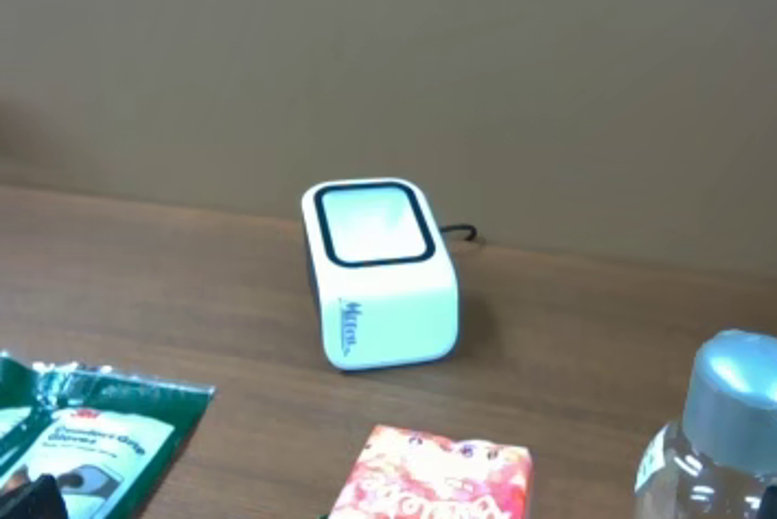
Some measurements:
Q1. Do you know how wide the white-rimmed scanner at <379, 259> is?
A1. 89 millimetres

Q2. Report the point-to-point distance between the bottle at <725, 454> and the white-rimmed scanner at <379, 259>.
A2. 299 millimetres

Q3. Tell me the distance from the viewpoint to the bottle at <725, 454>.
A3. 177 millimetres

